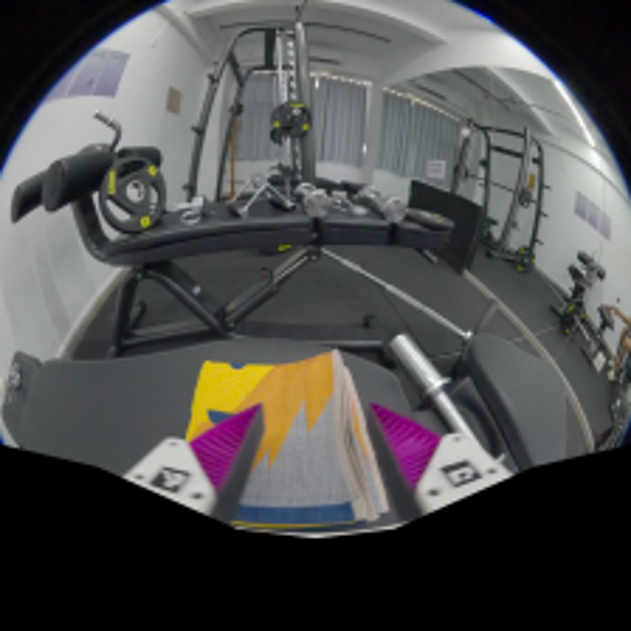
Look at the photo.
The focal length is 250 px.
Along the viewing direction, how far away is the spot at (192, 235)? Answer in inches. roughly 22.1 in
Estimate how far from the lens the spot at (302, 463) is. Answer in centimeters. roughly 20.1 cm
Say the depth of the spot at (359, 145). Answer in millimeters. roughly 3766 mm
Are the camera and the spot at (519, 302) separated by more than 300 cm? no
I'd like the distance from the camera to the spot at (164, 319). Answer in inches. roughly 45.8 in
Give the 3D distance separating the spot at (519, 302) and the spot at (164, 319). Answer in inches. roughly 113.9 in
